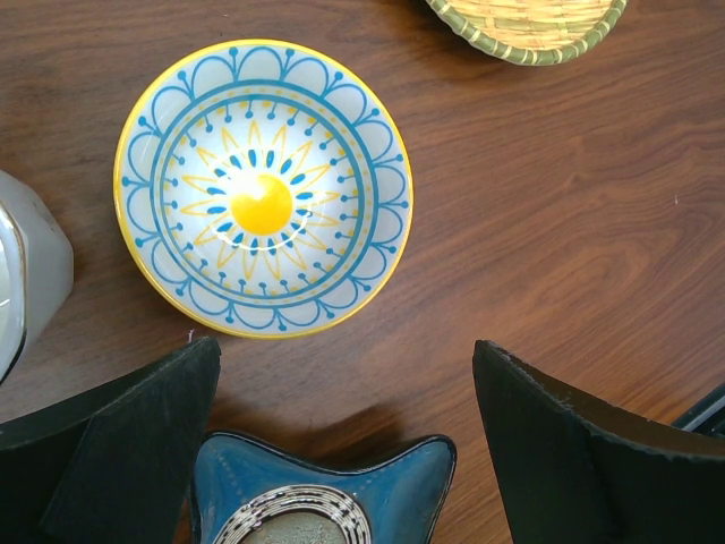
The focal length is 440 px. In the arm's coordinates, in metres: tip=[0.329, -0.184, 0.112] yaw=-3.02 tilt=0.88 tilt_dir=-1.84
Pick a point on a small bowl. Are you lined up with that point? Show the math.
Small bowl: pixel (263, 181)
Where the gripper would land if lowered straight down: (305, 327)
Gap right in the image ~ -0.009 m
Gap up in the image ~ 0.068 m
Image right, in the arm's axes = (cos(yaw), sin(yaw)) = (cos(-3.02), sin(-3.02)) = (-0.993, -0.121)
Image up, in the arm's axes = (-sin(yaw), cos(yaw)) = (0.121, -0.993)
Move = gap right * image right + gap up * image up = -0.009 * (-0.993, -0.121) + 0.068 * (0.121, -0.993) = (0.017, -0.066) m
Goal = tip + move = (0.329, -0.184) + (0.017, -0.066) = (0.346, -0.250) m
Length of the move = sqrt(0.017**2 + (-0.066)**2) = 0.068 m
Lined up (within 0.02 m)? 0.068 >= 0.02, so no
